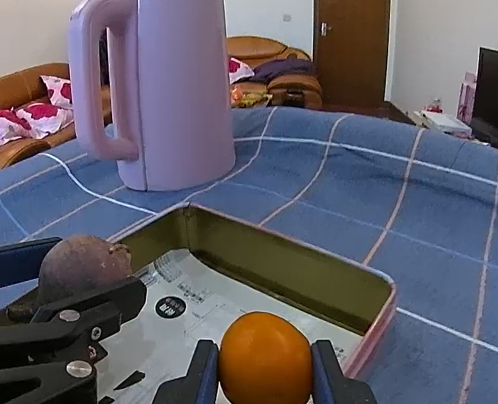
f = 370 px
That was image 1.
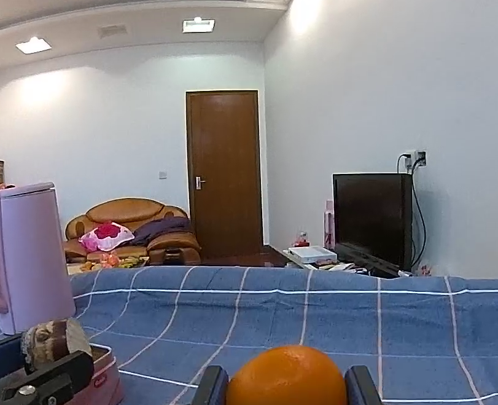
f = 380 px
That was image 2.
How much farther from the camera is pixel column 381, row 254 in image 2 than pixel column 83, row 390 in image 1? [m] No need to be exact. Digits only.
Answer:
1.68
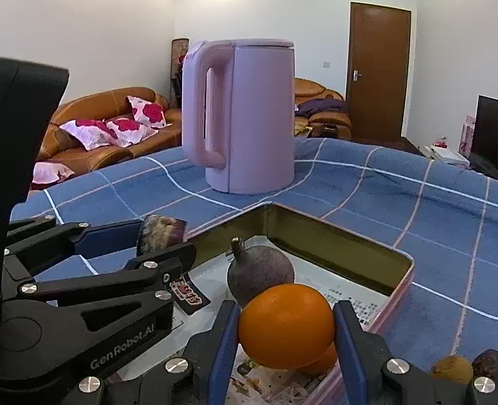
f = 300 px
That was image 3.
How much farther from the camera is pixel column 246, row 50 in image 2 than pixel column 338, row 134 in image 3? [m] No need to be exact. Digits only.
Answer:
1.43
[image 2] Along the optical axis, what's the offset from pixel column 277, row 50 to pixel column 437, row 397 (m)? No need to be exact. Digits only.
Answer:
-3.69
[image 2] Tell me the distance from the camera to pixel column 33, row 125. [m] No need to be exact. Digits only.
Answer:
4.02
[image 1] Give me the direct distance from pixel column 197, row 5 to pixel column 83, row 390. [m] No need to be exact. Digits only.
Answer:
0.33
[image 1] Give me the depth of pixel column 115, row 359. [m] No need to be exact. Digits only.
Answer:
0.17
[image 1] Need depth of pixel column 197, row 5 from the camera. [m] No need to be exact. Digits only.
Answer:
0.31
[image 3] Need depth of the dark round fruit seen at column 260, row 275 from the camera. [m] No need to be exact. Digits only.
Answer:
0.19
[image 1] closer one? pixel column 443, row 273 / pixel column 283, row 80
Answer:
pixel column 443, row 273
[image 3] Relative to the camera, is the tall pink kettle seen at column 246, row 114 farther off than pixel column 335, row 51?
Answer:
no
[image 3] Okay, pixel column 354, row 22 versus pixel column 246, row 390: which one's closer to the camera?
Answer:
pixel column 246, row 390
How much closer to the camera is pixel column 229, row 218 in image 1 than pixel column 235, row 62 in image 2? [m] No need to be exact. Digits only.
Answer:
4.29
